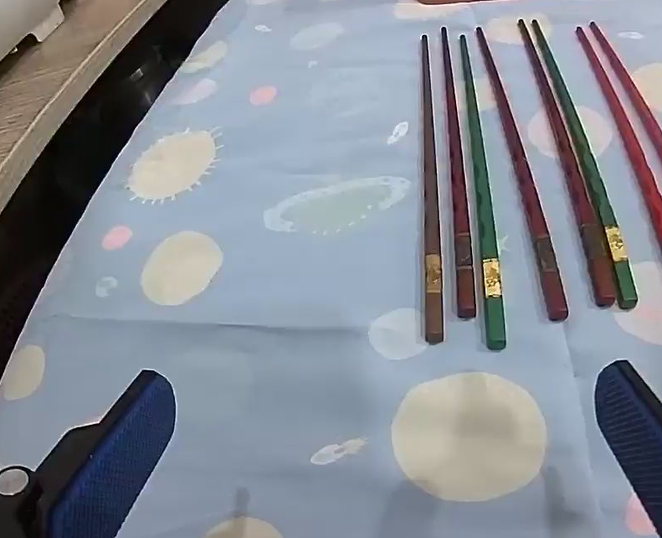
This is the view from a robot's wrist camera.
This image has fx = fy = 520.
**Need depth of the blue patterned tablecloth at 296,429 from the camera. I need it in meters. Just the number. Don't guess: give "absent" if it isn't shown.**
0.192

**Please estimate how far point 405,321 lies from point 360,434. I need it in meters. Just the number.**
0.051

